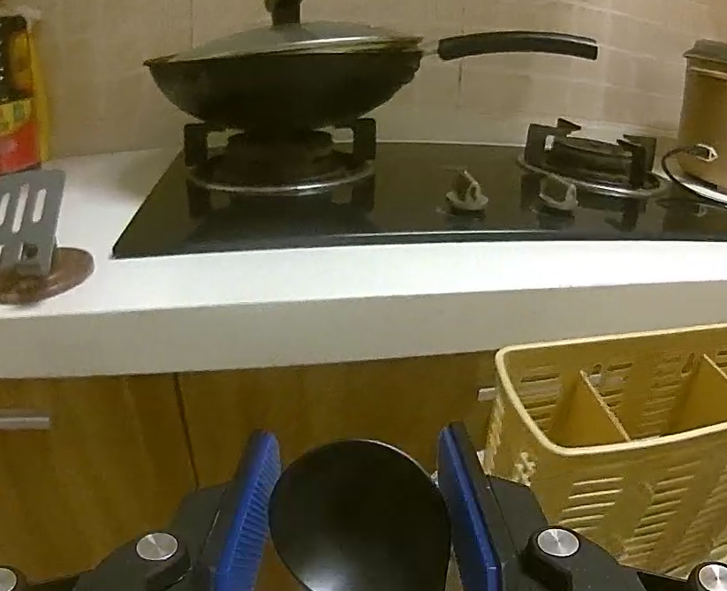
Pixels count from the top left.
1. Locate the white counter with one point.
(x=360, y=290)
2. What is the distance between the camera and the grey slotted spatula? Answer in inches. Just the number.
12.9
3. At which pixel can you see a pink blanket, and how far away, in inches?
No pink blanket visible
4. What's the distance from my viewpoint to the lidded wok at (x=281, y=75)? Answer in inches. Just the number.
18.5
